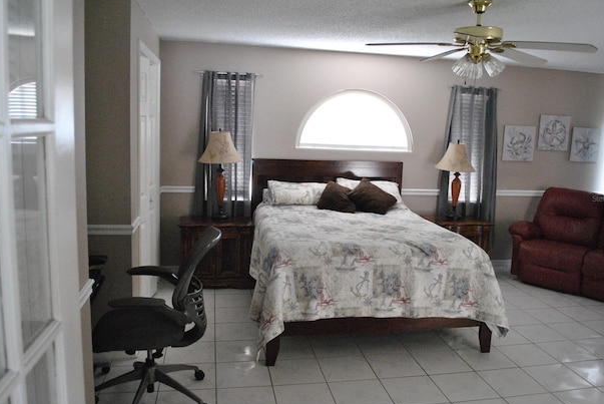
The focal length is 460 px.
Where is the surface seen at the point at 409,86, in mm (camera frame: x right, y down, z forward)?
(1207, -1297, 5195)

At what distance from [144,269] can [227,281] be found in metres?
1.82

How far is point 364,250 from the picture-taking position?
3187 millimetres

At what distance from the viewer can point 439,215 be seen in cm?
541

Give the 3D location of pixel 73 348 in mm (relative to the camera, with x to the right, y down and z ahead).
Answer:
(-582, 373, 1192)

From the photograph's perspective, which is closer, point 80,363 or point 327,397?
point 80,363

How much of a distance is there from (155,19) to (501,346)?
3754mm

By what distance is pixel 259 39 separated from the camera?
175 inches

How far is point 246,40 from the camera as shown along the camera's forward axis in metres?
4.52

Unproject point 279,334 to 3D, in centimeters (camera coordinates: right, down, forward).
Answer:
(-14, 84, 294)

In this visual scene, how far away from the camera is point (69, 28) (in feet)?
3.76

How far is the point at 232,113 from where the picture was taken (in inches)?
189

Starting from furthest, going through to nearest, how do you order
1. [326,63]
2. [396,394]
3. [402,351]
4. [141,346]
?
[326,63] > [402,351] > [396,394] > [141,346]

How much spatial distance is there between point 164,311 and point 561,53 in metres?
4.36

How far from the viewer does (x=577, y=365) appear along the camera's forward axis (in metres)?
3.21

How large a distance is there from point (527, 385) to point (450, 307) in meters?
0.66

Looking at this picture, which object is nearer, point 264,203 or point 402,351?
point 402,351

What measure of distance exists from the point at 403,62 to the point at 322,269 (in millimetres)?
3023

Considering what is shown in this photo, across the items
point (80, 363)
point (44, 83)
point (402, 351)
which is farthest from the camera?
point (402, 351)

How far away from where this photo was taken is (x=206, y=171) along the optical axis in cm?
481

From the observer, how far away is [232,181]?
4.89 meters

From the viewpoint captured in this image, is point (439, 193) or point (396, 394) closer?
point (396, 394)

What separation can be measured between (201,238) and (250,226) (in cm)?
182
